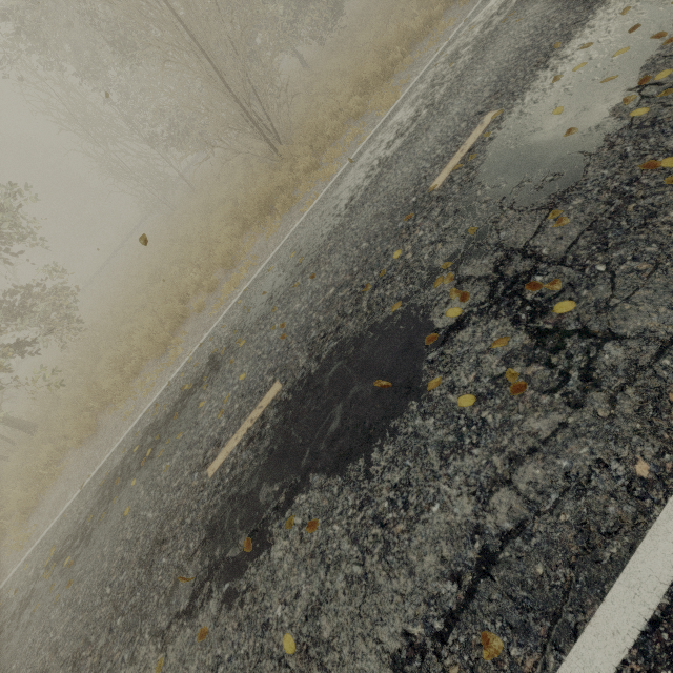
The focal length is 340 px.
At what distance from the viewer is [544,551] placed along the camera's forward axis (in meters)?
2.07

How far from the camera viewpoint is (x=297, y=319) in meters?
5.18

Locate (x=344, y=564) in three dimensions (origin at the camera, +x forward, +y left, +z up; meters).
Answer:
(2.74, -0.06, -1.85)

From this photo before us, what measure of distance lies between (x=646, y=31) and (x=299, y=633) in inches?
281

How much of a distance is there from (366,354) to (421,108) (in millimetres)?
5704

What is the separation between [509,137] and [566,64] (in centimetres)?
130

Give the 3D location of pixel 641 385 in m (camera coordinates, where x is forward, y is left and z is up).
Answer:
(2.21, -2.01, -0.32)

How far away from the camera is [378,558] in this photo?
2.61 metres

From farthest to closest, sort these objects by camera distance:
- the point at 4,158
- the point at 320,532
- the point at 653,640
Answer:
1. the point at 4,158
2. the point at 320,532
3. the point at 653,640

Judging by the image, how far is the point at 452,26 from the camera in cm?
893

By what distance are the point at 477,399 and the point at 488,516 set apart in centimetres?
88

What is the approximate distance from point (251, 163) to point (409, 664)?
15.9 meters

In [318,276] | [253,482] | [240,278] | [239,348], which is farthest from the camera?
[240,278]

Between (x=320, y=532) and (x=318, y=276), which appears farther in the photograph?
(x=318, y=276)

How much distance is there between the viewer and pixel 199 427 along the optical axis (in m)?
5.24

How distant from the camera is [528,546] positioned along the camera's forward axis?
83.8 inches

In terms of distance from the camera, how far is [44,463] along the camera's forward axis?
9367mm

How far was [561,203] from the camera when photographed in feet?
10.9

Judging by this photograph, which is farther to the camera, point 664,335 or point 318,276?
point 318,276

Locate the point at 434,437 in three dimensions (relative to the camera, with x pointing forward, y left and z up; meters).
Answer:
(2.84, -0.83, -0.86)

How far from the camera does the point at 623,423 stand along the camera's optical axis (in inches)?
85.5

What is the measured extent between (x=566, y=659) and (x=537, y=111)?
5.39 meters

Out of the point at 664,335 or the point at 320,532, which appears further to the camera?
the point at 320,532
